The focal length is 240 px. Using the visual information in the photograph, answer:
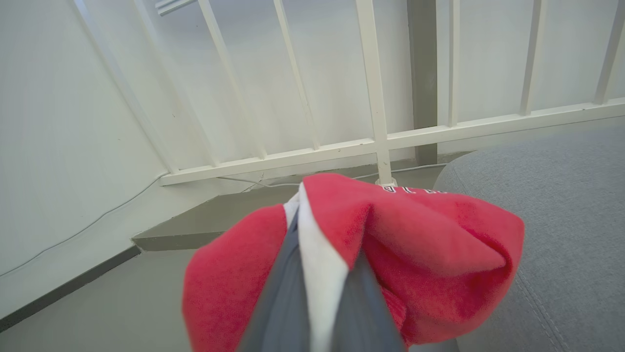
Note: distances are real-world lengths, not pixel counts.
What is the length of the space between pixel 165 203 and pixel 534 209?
43.79 inches

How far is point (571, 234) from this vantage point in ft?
0.743

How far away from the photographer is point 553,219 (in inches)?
9.77

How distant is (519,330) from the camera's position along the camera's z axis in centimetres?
21.0

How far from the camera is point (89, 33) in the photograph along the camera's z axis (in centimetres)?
67.5

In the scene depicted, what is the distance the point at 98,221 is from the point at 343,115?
3.271 feet

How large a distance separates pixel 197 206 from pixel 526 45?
1.331 metres

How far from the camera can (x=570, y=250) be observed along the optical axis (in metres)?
0.216

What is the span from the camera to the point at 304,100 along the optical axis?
2.309 ft

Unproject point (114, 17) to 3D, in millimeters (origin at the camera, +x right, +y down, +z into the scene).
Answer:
(-613, -492, 703)

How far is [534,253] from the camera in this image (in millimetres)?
235

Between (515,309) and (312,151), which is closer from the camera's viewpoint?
(515,309)

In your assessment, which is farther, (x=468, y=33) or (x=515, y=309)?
(x=468, y=33)

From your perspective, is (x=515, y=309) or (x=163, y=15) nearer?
(x=515, y=309)

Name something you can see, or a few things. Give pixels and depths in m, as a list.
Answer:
- railing (375,98): 0.658 m

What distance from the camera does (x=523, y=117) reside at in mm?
617

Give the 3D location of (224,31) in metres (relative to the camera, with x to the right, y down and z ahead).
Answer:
(-0.314, -0.521, 0.842)

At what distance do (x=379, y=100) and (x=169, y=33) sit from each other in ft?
2.477
